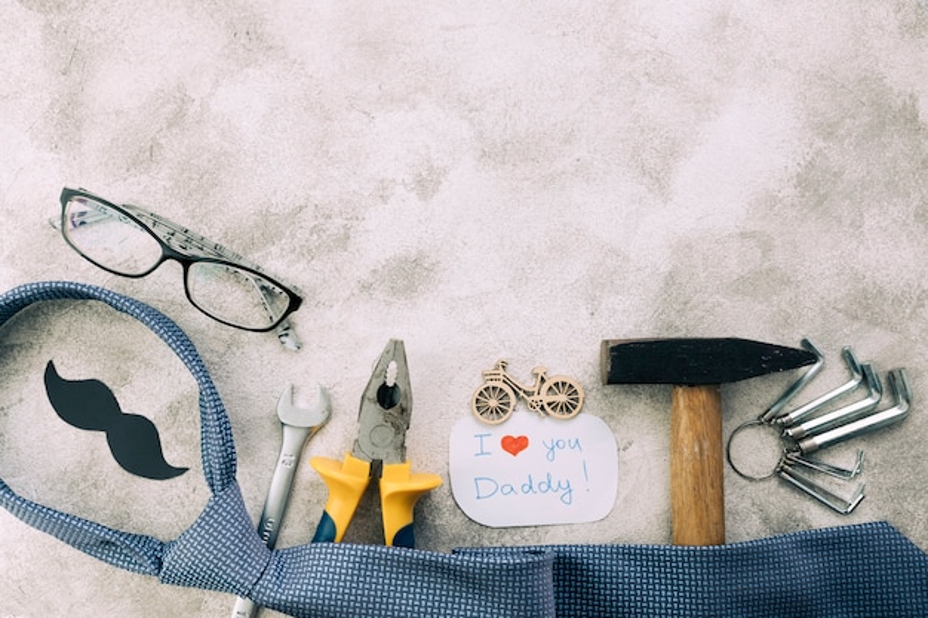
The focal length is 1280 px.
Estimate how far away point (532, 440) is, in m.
0.670
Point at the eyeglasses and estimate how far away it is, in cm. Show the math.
Pixel: (196, 255)
Edge pixels: (63, 208), (288, 314)
Size in pixels = sqrt((288 - 63)^2 + (314 - 208)^2) = 249 px
Physical size: about 13.0 cm
Distance from the camera = focal length * physical size / size in pixels = 1280 * 13.0 / 249 = 66.8 cm
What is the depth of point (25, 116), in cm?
67.1
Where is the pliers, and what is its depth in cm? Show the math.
Pixel: (377, 458)
Edge pixels: (338, 541), (399, 341)
Size in pixels = sqrt((399 - 338)^2 + (541 - 341)^2) = 209 px
Physical size: about 10.4 cm
Distance from the camera = focal length * physical size / size in pixels = 1280 * 10.4 / 209 = 63.7 cm
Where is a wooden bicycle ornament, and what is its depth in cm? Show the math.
Pixel: (535, 396)
Edge pixels: (473, 394), (581, 394)
Size in pixels = 581 - 473 = 108 px
Physical size: about 5.7 cm
Distance from the camera = focal length * physical size / size in pixels = 1280 * 5.7 / 108 = 67.6 cm
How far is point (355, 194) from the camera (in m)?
0.675
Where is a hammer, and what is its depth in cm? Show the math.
Pixel: (696, 414)
Edge pixels: (694, 338), (698, 544)
Size in pixels = sqrt((698 - 694)^2 + (544 - 338)^2) = 206 px
Physical size: about 10.4 cm
Distance from the camera = focal length * physical size / size in pixels = 1280 * 10.4 / 206 = 64.6 cm
